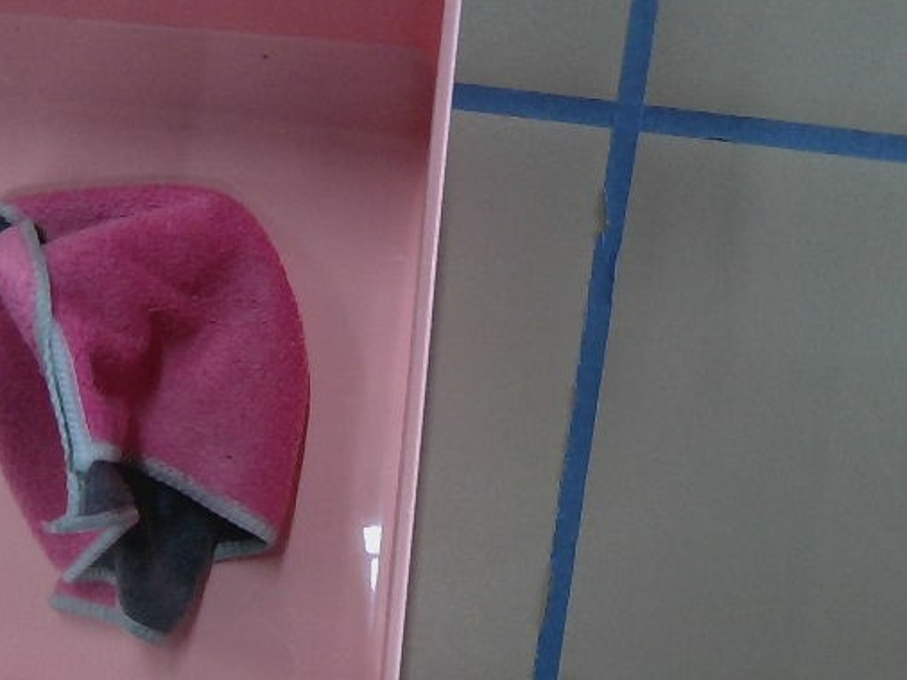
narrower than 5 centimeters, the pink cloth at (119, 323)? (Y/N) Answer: N
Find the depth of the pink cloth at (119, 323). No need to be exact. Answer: ~28 centimeters
